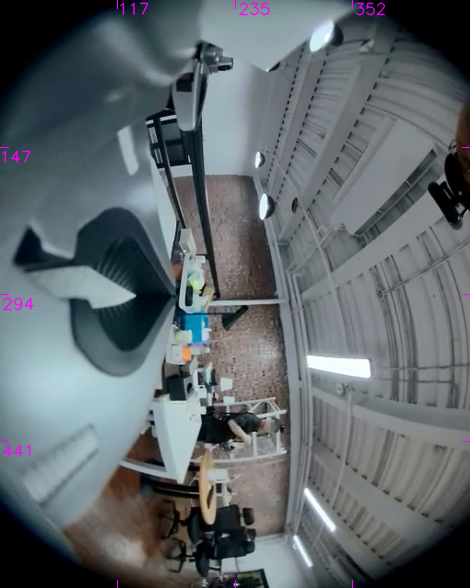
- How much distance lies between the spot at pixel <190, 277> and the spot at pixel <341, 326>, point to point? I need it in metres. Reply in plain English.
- Around 1.89 metres, point to point.
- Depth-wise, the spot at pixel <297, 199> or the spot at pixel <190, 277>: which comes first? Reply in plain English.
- The spot at pixel <190, 277> sits closer.
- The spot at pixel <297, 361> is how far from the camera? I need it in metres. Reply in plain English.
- It's 2.82 metres away.
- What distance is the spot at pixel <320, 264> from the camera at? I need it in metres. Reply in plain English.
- Around 2.47 metres.
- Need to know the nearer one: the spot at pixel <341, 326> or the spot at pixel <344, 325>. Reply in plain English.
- The spot at pixel <341, 326>, I think.
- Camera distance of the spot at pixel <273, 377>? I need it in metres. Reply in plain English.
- It's 2.69 metres away.
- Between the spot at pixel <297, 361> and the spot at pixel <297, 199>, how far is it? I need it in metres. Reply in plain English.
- Best guess: 3.34 metres.
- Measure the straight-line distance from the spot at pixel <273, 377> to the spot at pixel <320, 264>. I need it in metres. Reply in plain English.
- The distance is about 2.54 metres.
